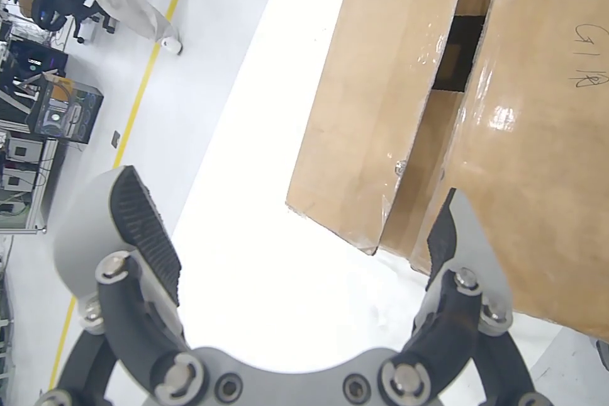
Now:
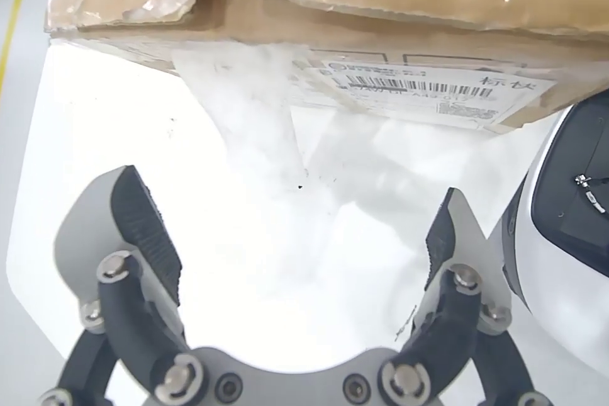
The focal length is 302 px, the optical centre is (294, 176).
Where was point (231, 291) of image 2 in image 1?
[355, 323]
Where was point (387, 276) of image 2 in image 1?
hidden
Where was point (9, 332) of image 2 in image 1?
hidden
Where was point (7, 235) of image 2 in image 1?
hidden
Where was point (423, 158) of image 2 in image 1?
hidden
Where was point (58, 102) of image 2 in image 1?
[224, 158]
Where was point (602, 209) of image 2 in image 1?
out of view
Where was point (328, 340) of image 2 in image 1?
hidden
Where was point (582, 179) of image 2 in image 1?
out of view
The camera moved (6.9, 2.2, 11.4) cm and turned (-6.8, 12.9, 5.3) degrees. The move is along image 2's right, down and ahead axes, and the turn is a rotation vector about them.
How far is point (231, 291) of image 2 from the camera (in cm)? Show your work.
Match in image 1: (355, 323)
Lens distortion: small
Without the rotation = (355, 323) rotated by (6.8, -12.9, -5.3) degrees = (296, 275)
Shift in x = 296 - 231 = 65 px
Pixels from centre = 296 - 294 = 2 px
Depth = (focal length * move right - pixels from centre * move ahead) / shift = (302 * 6.9 - 2 * 11.4) / 65 = (2083.8 - 22.8) / 65 = 2061 / 65 = 31.7 cm
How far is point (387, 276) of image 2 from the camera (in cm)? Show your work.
Match in image 1: hidden, so can't triangulate
Depth by eye ≈ 24.6 cm
